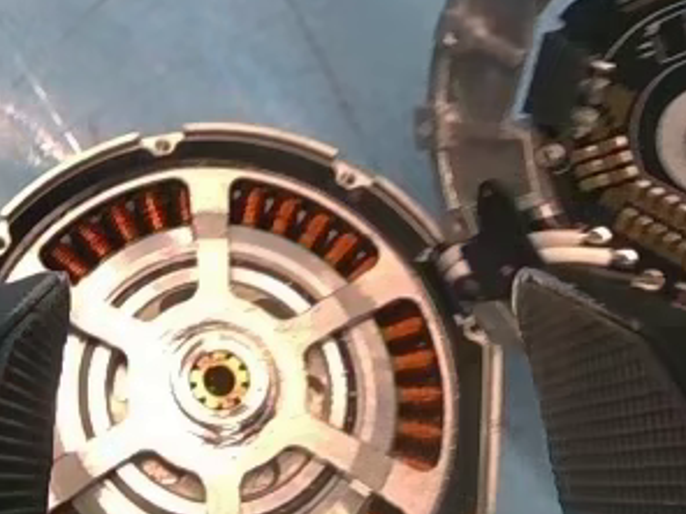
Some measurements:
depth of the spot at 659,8 14.0 cm.
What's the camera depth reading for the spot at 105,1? 21.0 cm.
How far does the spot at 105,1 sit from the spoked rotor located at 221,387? 10.4 cm.
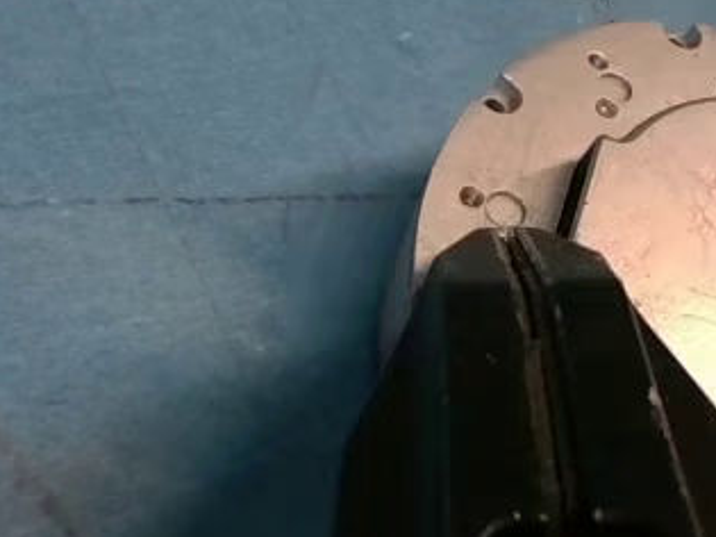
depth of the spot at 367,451 7.3 cm.
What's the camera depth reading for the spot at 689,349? 9.8 cm.
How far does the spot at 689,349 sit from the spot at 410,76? 8.0 cm.
